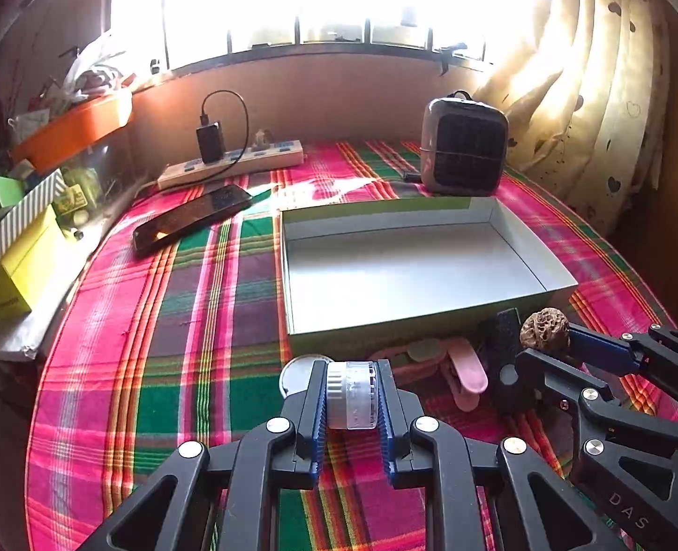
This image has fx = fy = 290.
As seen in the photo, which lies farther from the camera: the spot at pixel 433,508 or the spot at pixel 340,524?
The spot at pixel 340,524
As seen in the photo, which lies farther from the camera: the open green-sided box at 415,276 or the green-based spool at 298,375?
The open green-sided box
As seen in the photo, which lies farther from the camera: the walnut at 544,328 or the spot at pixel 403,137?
The spot at pixel 403,137
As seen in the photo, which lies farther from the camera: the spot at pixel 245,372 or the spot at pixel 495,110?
The spot at pixel 495,110
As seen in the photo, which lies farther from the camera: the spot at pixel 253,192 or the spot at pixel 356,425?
The spot at pixel 253,192
